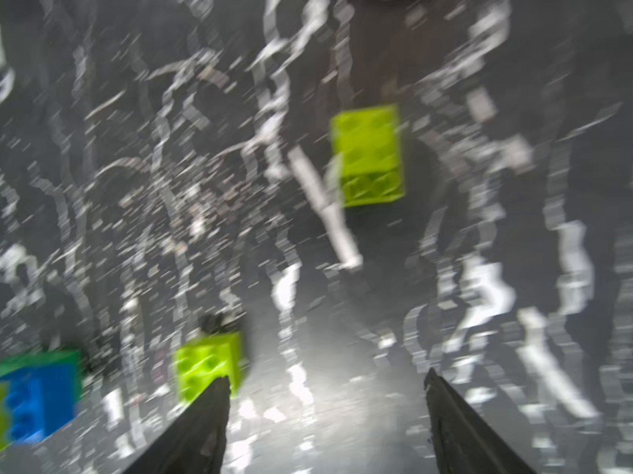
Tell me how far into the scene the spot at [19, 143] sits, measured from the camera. 19.2 centimeters
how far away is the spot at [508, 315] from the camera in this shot 16.0 centimeters
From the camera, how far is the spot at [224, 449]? 8.8 centimeters
